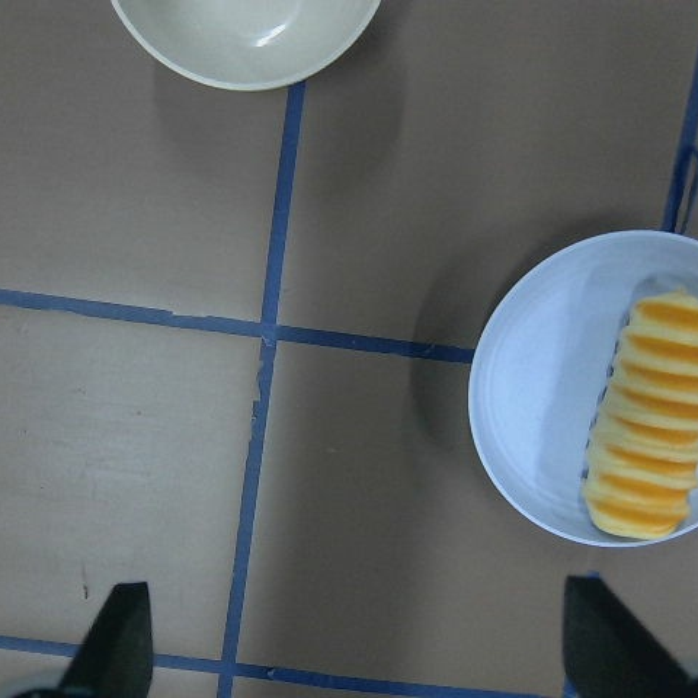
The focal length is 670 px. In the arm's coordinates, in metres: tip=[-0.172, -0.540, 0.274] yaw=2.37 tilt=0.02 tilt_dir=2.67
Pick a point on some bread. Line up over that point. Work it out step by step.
Bread: pixel (652, 435)
Spot straight below the gripper: (316, 392)
Error right in the picture ≈ 0.198 m
Error up in the picture ≈ -0.024 m
Picture right, in the arm's axes = (cos(yaw), sin(yaw)) = (cos(2.37), sin(2.37)) = (-0.717, 0.697)
Picture up, in the arm's axes = (-sin(yaw), cos(yaw)) = (-0.697, -0.717)
Move = error right × picture right + error up × picture up = 0.198 × (-0.717, 0.697) + (-0.024) × (-0.697, -0.717) = (-0.125, 0.155) m
Goal = tip + move = (-0.172, -0.540) + (-0.125, 0.155) = (-0.297, -0.385) m
Length of the move = √((-0.125)² + 0.155²) = 0.199 m
Lined up already (within 0.02 m)? 0.199 ≥ 0.02, so no
